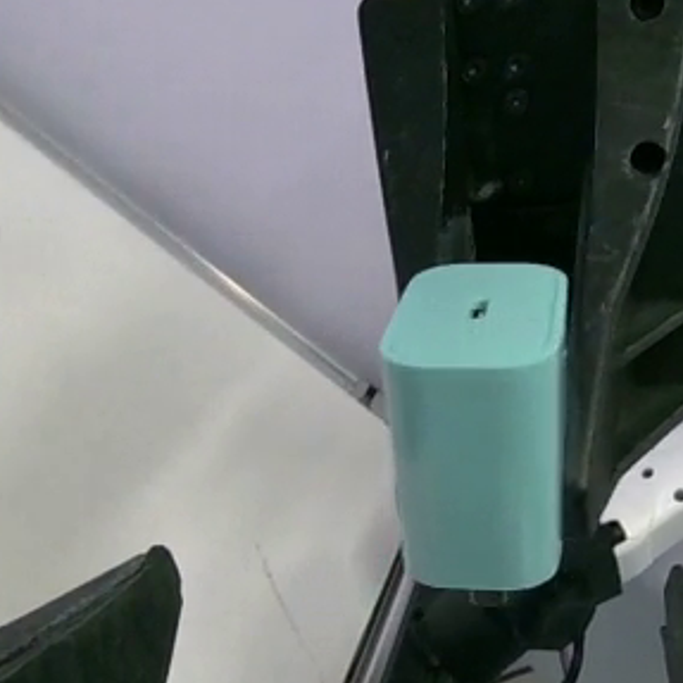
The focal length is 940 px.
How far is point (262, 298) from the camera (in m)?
0.805
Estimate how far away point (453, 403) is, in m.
0.140
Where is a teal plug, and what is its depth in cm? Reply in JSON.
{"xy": [472, 351], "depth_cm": 13.9}
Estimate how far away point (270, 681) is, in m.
0.502
